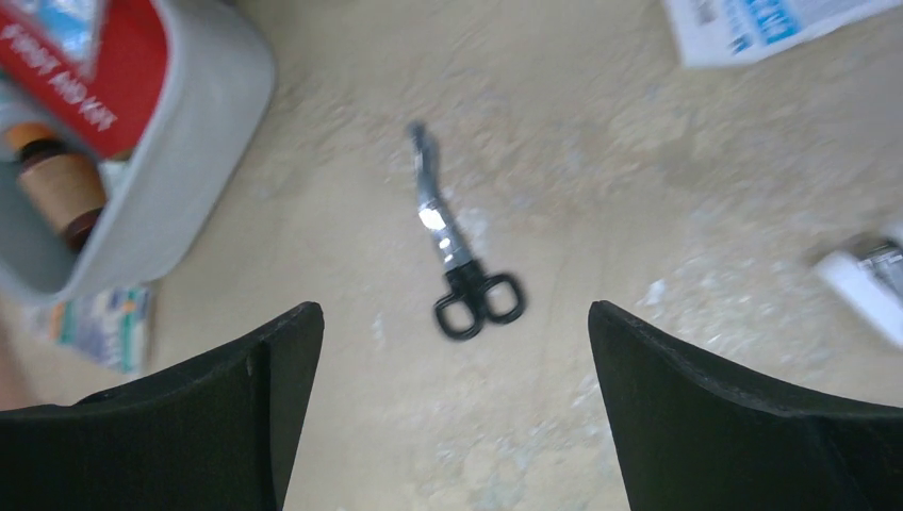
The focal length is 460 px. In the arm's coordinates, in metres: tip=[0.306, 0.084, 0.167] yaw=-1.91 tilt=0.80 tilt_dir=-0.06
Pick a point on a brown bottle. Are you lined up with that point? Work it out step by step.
Brown bottle: at (61, 183)
Where the gripper would land if lowered straight down: (525, 253)
Offset right in the image ≈ -0.319 m
Offset up in the image ≈ 0.048 m
Image right, in the arm's axes = (cos(yaw), sin(yaw)) = (cos(-1.91), sin(-1.91)) = (-0.333, -0.943)
Image up, in the arm's axes = (-sin(yaw), cos(yaw)) = (0.943, -0.333)
Move = offset right × image right + offset up × image up = -0.319 × (-0.333, -0.943) + 0.048 × (0.943, -0.333) = (0.151, 0.285) m
Goal = tip + move = (0.306, 0.084) + (0.151, 0.285) = (0.457, 0.369) m
Distance to move = √(0.151² + 0.285²) = 0.323 m
Lined up (within 0.02 m)? 0.323 ≥ 0.02, so no
